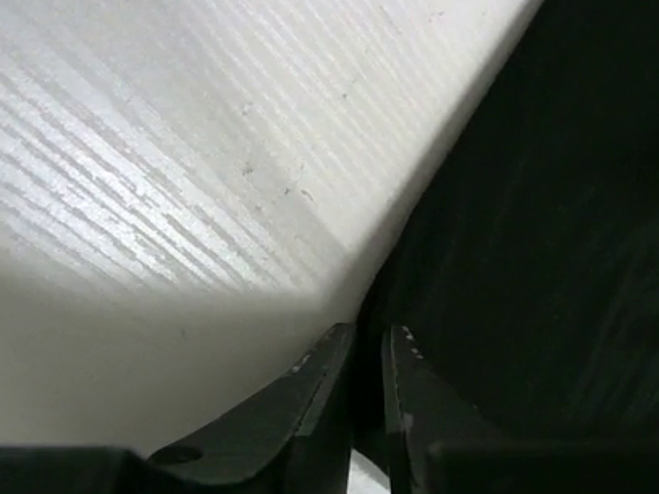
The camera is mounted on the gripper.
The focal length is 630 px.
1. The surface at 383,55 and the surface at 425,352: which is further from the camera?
The surface at 425,352.
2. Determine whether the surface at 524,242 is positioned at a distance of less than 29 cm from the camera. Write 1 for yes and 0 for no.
1
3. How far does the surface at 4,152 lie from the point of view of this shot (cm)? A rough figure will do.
Roughly 10 cm.
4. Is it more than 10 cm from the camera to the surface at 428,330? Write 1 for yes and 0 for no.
1
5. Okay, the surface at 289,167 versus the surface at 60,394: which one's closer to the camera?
The surface at 60,394.
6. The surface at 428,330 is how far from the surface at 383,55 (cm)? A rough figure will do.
Roughly 7 cm.
